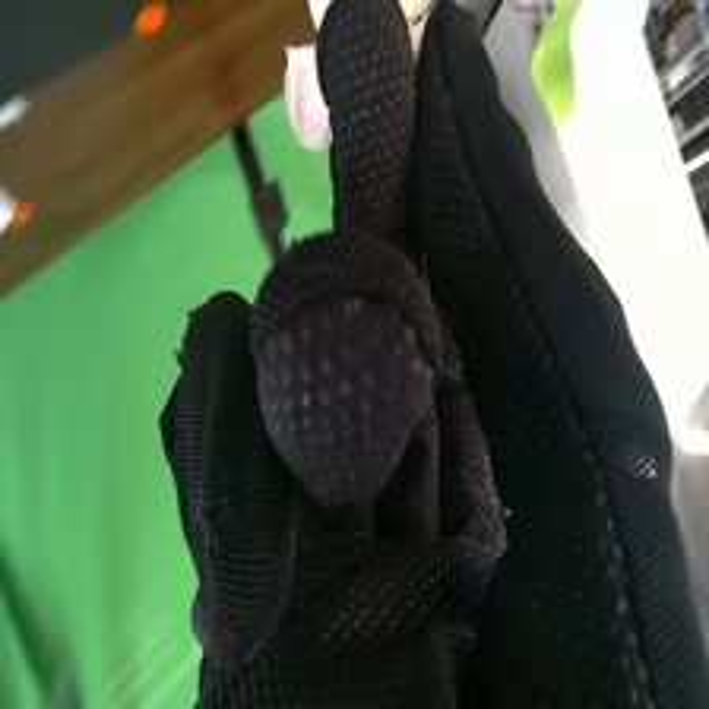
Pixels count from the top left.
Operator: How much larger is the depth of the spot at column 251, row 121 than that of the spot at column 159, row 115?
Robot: Estimated 11.3 centimeters.
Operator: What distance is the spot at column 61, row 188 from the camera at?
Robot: Around 28.0 centimeters.
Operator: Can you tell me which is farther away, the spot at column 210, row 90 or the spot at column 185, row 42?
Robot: That would be the spot at column 210, row 90.
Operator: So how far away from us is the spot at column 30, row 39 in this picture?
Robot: That's 20.2 centimeters.
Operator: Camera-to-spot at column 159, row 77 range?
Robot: It's roughly 27.3 centimeters from the lens.
